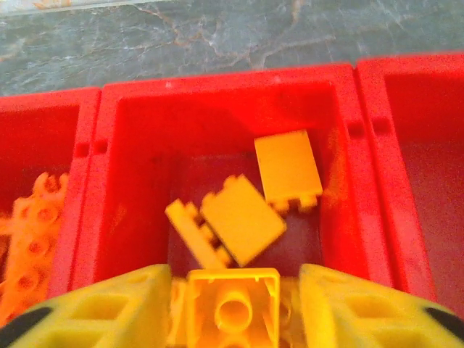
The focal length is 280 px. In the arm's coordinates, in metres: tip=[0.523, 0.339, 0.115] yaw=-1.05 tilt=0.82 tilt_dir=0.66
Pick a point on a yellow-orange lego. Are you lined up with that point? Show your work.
Yellow-orange lego: at (291, 179)
Going straight down, the gripper lands at: (245, 278)
Gap right in the image ≈ 0.023 m
Gap up in the image ≈ 0.052 m
Image right, in the arm's axes = (cos(yaw), sin(yaw)) = (cos(-1.05), sin(-1.05)) = (0.498, -0.867)
Image up, in the arm's axes = (-sin(yaw), cos(yaw)) = (0.867, 0.498)
Move = gap right × image right + gap up × image up = 0.023 × (0.498, -0.867) + 0.052 × (0.867, 0.498) = (0.057, 0.006) m
Goal = tip + move = (0.523, 0.339) + (0.057, 0.006) = (0.580, 0.345) m
Length of the move = √(0.057² + 0.006²) = 0.057 m
Lined up (within 0.02 m)? 0.057 ≥ 0.02, so no
